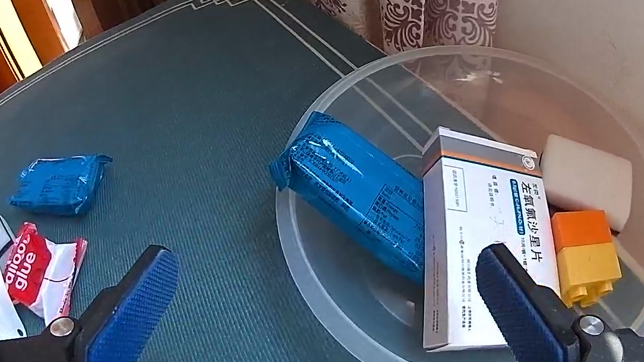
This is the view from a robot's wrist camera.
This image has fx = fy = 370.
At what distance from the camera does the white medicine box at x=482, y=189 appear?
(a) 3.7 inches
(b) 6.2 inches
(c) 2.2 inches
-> b
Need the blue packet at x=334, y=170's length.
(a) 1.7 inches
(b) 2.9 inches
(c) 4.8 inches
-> b
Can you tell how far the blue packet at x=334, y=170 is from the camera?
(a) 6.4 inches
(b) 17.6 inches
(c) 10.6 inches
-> a
